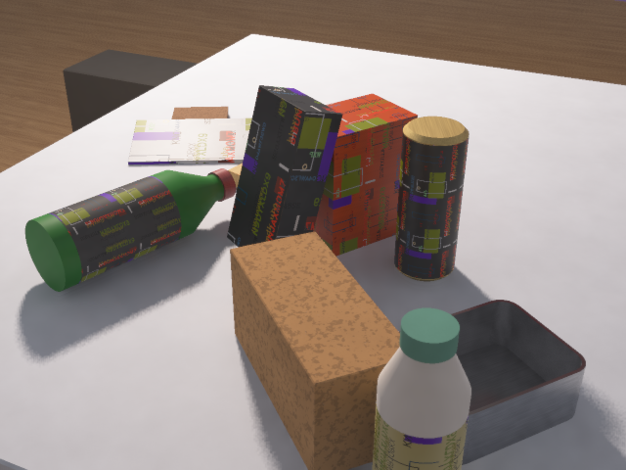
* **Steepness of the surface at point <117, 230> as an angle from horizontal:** 63 deg
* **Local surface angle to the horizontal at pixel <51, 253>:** 90 deg
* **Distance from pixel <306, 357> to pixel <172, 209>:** 0.273m
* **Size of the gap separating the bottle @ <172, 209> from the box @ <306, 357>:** 0.126m
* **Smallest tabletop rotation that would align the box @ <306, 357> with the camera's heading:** 23 deg
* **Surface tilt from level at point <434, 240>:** 90 deg
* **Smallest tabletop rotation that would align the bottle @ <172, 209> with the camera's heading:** 45 deg
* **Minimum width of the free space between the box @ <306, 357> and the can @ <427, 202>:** 0.094m
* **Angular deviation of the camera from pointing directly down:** 60 deg
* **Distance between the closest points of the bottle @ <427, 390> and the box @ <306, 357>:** 0.014m
